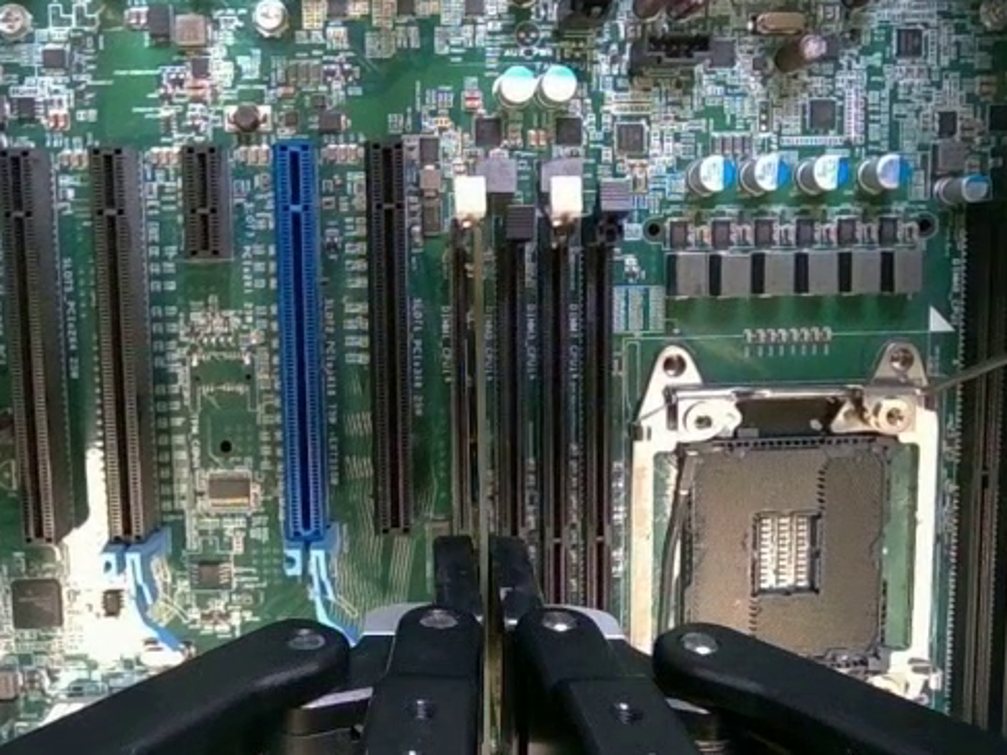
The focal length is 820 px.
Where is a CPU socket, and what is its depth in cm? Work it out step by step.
Position in the image: (784, 526)
Endpoints: (631, 516), (933, 519)
Size in the image = √((933 - 631)² + (519 - 516)²) = 302 px
True size ≈ 7.7 cm
Distance = focal length × true size / size in the image = 820 × 7.7 / 302 = 20.9 cm
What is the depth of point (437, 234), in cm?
19.2
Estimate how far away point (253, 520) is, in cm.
19.7
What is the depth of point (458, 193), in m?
0.175
